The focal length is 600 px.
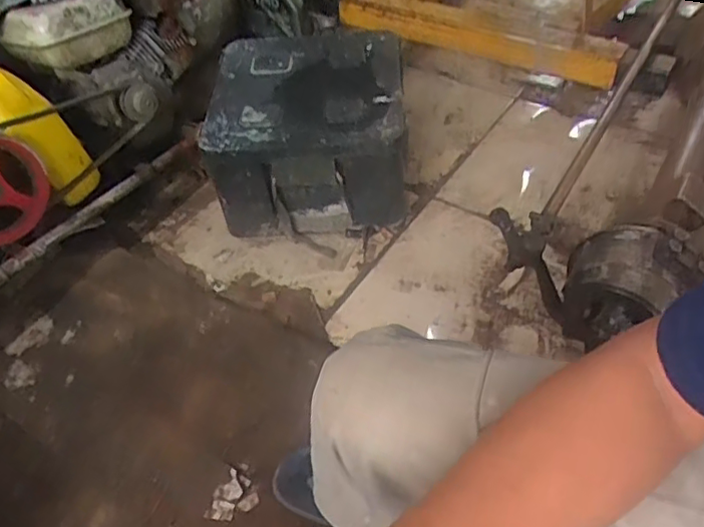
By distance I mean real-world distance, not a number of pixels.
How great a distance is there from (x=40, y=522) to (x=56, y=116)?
0.638 m

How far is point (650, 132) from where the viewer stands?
3.900 ft

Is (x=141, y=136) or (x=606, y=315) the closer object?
(x=606, y=315)

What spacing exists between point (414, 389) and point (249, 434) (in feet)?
1.971

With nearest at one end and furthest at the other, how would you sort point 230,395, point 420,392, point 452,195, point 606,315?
1. point 420,392
2. point 606,315
3. point 230,395
4. point 452,195

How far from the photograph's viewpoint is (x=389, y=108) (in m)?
1.011

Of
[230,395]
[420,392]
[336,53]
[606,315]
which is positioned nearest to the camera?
[420,392]

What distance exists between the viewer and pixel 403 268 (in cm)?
111.4

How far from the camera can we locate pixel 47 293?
107.4 cm

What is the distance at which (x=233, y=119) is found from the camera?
3.424 ft

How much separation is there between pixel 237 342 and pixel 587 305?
549mm

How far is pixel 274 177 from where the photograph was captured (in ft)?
3.511

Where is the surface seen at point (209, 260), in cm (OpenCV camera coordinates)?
(-27.6, -0.5, 115.8)

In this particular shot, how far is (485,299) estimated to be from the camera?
3.463ft

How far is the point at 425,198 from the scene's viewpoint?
121.2 cm

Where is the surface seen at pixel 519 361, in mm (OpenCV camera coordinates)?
(109, 63, 389)

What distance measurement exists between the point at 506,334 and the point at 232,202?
0.547 meters

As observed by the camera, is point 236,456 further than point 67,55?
No

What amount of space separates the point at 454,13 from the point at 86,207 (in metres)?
0.751

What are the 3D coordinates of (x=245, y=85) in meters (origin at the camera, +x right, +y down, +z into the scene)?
(-0.193, -0.322, 1.085)

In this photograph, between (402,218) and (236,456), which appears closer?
(236,456)

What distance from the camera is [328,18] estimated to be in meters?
1.373

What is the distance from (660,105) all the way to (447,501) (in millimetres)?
1111
